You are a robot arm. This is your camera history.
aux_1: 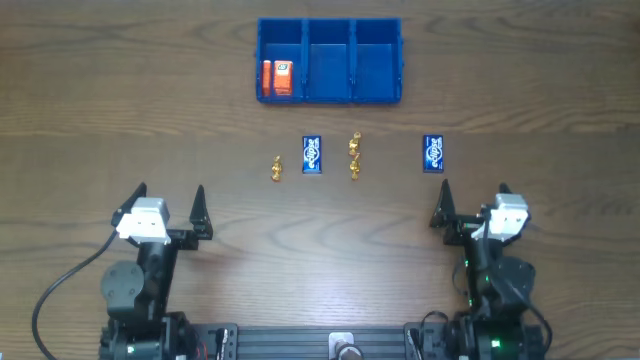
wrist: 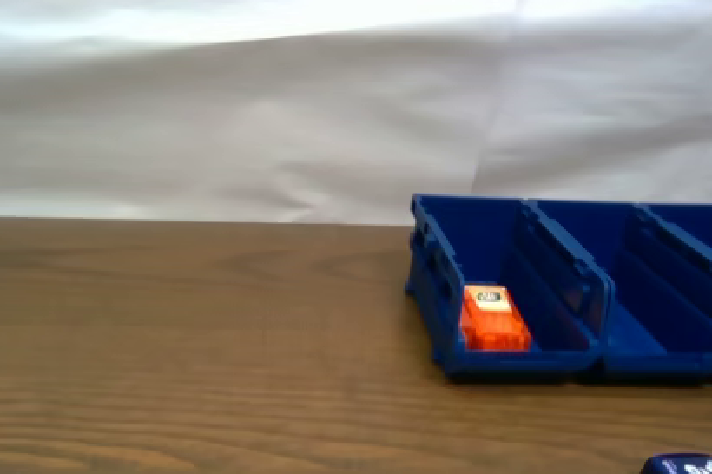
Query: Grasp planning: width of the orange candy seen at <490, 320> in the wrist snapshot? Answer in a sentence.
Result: I'd put it at 46mm.
